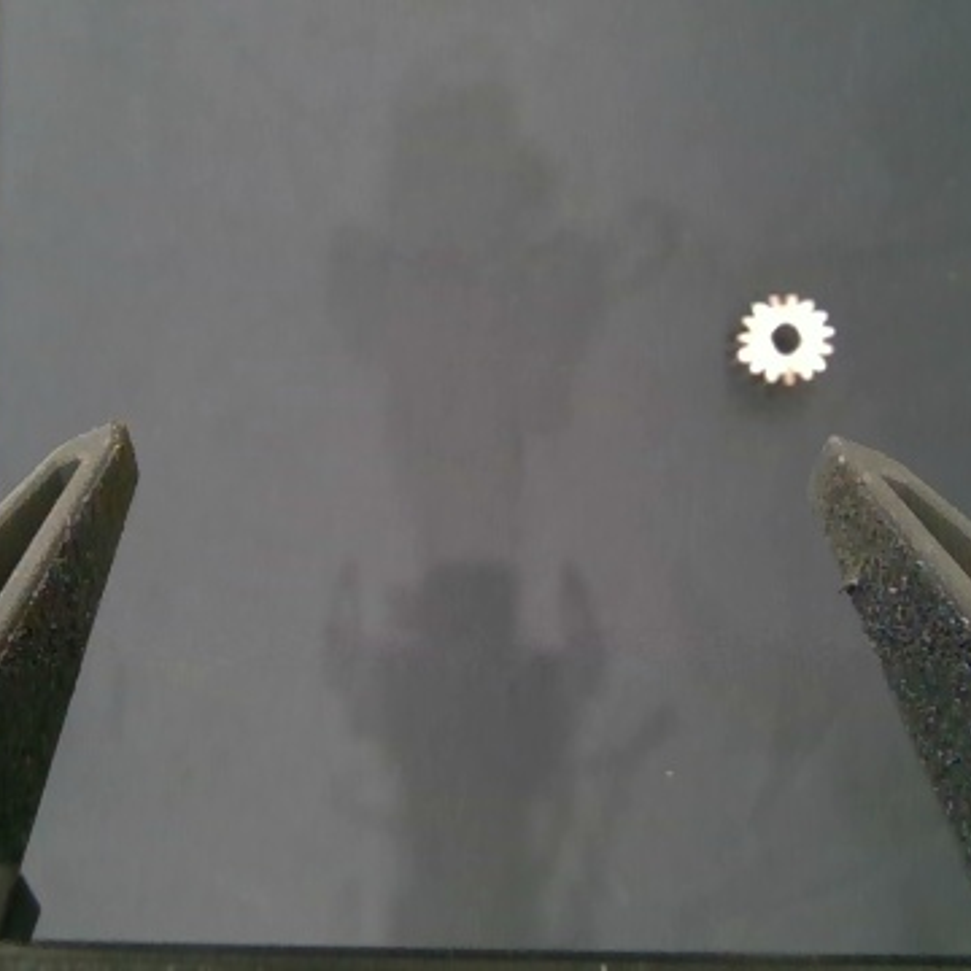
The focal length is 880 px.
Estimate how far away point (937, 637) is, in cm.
9.5
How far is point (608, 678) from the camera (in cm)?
42.1
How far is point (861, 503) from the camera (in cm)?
11.1
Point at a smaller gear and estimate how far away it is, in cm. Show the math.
Position in the image: (788, 335)
Opposite edges: (739, 333), (828, 344)
Apparent span = sqrt((828 - 739)**2 + (344 - 333)**2) = 90 px
True span ~ 3.9 cm
Depth = focal length * true span / apparent span = 880 * 3.9 / 90 = 38.1 cm
